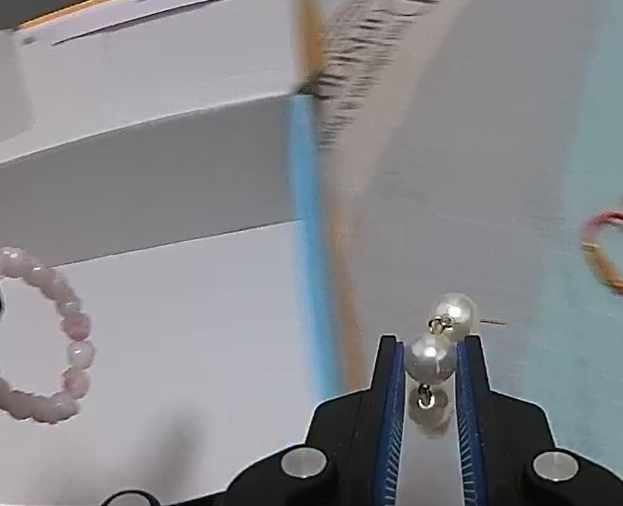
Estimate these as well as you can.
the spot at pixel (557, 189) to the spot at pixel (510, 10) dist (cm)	26
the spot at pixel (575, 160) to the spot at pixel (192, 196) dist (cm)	29
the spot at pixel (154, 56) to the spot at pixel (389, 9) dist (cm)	26
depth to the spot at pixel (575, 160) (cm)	40
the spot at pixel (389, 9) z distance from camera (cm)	58
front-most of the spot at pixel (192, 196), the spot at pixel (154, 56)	spot at pixel (192, 196)
